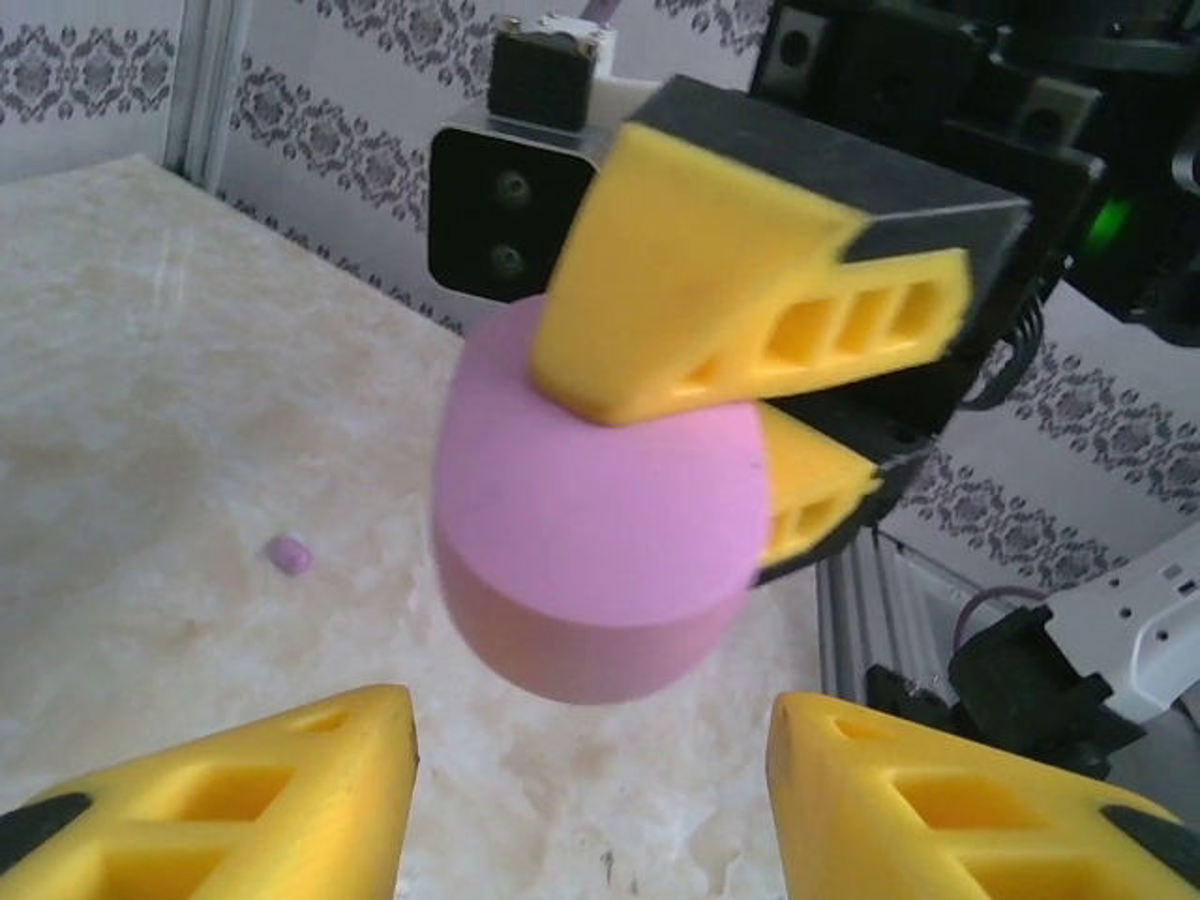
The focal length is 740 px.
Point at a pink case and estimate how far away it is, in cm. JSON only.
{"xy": [591, 544], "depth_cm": 8.1}
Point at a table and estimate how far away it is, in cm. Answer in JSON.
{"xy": [150, 375], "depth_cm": 46.1}
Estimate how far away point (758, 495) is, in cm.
8.6
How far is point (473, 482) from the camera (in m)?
0.084
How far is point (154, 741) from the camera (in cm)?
30.5
